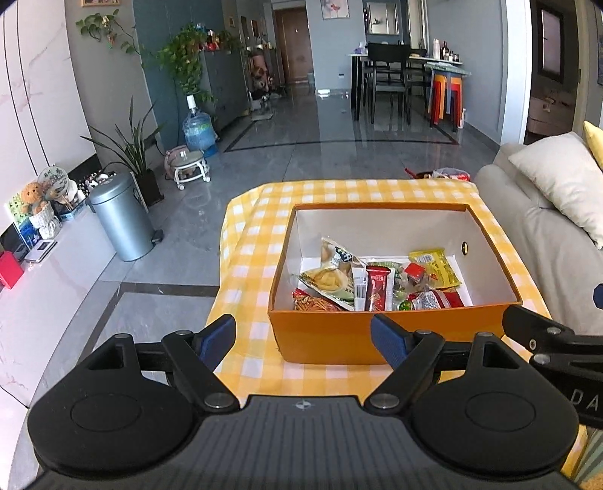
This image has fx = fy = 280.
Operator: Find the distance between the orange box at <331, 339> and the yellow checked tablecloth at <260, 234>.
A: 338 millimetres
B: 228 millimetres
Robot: A
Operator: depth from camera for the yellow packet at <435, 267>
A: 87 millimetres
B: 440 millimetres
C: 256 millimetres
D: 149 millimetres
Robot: B
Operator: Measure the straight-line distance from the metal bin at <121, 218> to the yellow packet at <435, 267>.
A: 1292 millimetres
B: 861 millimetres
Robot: A
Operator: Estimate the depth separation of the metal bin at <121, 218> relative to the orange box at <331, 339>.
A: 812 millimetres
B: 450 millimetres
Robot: A
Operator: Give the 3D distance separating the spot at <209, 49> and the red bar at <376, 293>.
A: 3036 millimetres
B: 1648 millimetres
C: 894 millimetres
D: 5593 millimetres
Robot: A
